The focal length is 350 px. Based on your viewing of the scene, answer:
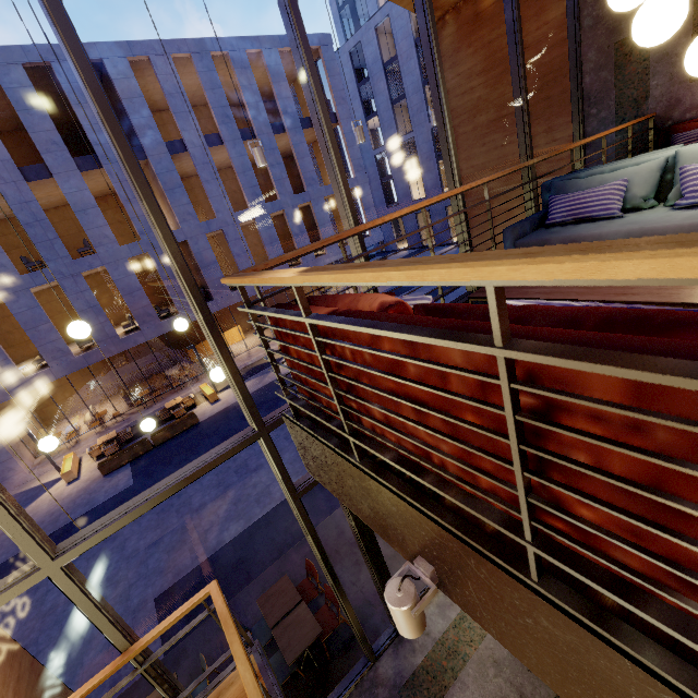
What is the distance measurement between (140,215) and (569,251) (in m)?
20.5

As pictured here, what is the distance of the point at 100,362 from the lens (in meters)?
22.8

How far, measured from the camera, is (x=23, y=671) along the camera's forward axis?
5070mm

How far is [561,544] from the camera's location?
42.2 inches

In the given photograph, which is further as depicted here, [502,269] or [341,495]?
[341,495]

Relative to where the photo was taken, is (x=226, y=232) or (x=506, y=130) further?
(x=226, y=232)

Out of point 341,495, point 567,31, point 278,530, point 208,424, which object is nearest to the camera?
point 341,495

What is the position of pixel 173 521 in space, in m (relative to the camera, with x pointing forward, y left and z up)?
(10.53, 5.28, -5.22)

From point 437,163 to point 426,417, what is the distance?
36.6 m

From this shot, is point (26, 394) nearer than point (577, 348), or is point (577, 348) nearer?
point (577, 348)

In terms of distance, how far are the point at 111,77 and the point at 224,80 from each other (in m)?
7.62

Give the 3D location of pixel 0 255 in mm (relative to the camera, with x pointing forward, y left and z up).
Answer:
(14477, 14454, 3868)

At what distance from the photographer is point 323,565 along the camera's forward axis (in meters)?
4.62

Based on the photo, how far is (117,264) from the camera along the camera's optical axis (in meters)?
16.8

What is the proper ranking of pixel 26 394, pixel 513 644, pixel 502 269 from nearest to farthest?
pixel 502 269 → pixel 513 644 → pixel 26 394

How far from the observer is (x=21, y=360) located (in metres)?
20.5

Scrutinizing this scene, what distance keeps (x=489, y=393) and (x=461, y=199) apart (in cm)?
480

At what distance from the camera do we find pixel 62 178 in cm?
1523

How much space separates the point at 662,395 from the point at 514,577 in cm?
88

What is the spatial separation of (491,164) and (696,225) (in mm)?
7042

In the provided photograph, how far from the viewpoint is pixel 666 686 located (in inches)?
35.4

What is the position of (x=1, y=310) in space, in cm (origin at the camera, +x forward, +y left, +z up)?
(1972, 1963, 219)

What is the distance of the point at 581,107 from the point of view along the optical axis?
670 cm
